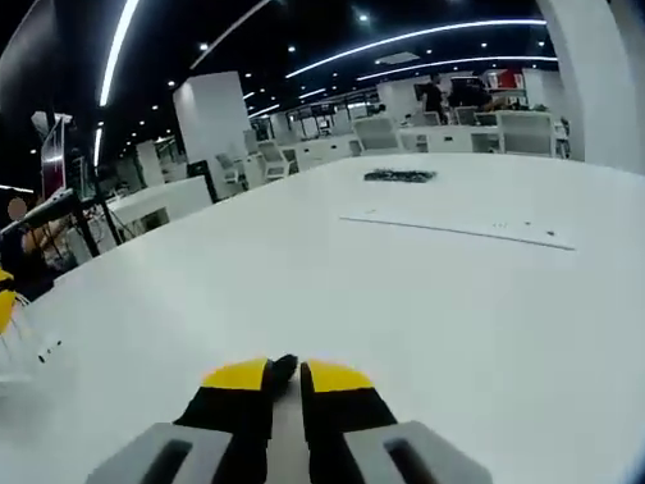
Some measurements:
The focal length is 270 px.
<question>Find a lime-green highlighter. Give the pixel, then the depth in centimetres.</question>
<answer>I don't see the lime-green highlighter anywhere in the frame.</answer>
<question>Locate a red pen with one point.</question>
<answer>I don't see the red pen anywhere in the frame.</answer>
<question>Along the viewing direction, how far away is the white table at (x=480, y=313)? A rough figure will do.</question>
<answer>About 15 cm.</answer>
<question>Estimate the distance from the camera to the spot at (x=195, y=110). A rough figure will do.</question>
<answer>About 391 cm.</answer>
